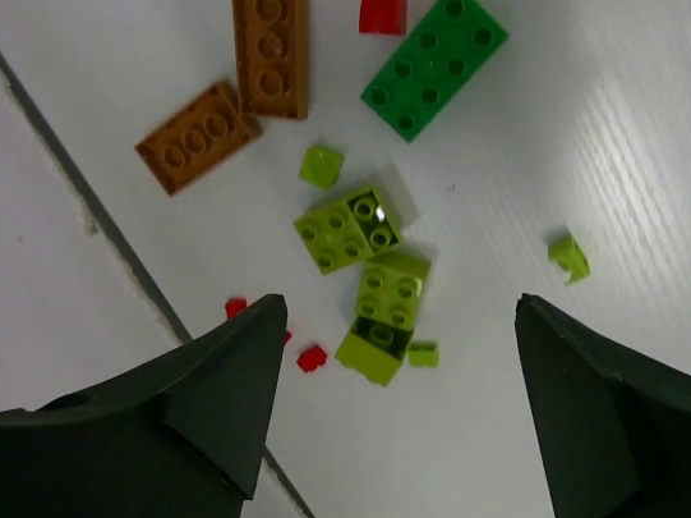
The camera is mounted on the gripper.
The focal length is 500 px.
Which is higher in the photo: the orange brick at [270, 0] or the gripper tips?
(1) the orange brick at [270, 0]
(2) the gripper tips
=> 1
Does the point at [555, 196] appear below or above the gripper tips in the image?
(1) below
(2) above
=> 2
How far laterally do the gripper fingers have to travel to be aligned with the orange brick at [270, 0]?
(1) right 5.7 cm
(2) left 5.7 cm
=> 2
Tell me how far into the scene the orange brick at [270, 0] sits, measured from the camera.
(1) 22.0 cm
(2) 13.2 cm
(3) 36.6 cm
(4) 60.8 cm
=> 1
